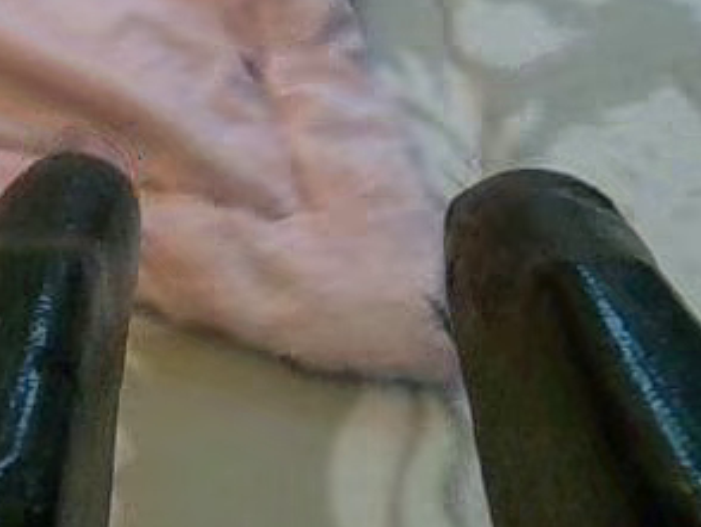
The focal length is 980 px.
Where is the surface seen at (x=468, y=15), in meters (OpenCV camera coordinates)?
(0.049, -0.106, 0.412)

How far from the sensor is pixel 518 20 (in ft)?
1.346

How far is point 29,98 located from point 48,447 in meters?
0.281

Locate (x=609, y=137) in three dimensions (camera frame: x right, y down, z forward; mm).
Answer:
(94, -47, 367)

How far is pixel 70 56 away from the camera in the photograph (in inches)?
12.72

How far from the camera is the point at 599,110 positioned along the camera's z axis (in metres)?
0.376

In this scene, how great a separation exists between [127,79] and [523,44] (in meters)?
0.170

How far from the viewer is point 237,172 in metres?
0.309

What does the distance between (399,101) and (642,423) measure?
316 millimetres

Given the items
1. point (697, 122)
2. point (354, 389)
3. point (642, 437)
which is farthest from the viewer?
point (697, 122)

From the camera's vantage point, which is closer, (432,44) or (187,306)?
(187,306)

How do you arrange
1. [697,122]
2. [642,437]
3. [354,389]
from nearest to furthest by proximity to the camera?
[642,437] → [354,389] → [697,122]

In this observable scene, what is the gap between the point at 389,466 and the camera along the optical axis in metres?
0.279

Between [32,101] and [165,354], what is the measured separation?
0.101 metres

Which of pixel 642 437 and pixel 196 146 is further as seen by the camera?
pixel 196 146

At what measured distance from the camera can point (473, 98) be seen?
1.239 ft

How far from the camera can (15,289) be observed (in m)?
0.069

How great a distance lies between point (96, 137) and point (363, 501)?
0.144 metres

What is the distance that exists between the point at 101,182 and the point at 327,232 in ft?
0.683

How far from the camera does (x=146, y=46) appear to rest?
1.104 feet

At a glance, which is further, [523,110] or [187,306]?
[523,110]

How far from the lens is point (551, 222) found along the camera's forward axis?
88 mm

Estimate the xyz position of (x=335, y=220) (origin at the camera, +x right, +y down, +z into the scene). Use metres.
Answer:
(-0.006, -0.014, 0.306)
